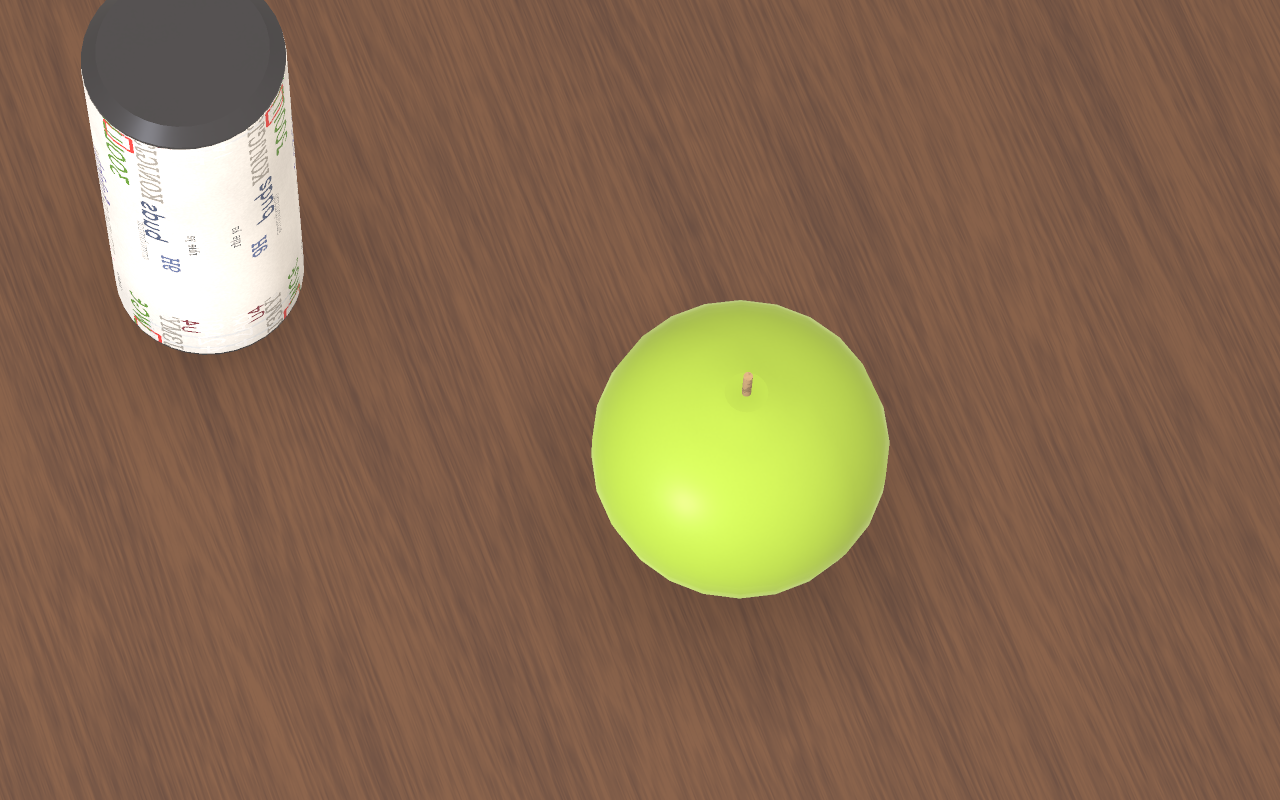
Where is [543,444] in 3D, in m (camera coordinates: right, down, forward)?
(-0.027, 0.012, 1.361)

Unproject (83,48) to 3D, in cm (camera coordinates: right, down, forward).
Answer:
(-14.4, -9.1, 126.1)

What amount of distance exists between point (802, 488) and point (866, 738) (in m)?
0.082

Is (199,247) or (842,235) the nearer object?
(199,247)

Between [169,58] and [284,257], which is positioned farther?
[284,257]

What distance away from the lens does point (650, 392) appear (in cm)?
129.4

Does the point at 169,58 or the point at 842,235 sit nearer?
the point at 169,58

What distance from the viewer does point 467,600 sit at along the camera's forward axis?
1.341 metres

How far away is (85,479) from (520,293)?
0.134 metres

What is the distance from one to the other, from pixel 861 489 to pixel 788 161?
13.7 cm

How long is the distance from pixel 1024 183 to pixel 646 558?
174 millimetres

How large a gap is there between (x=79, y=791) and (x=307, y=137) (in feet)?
0.679

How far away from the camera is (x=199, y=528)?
1.348m

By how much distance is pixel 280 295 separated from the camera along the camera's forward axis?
4.443 feet

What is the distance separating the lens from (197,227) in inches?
50.87

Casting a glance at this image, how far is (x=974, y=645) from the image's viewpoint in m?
1.339

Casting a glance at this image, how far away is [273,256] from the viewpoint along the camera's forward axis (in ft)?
4.362

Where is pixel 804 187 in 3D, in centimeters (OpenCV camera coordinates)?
(4.7, -6.1, 139.6)

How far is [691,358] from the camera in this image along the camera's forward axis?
1.294m

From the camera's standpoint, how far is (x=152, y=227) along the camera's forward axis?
4.254ft

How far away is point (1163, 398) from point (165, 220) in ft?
0.947
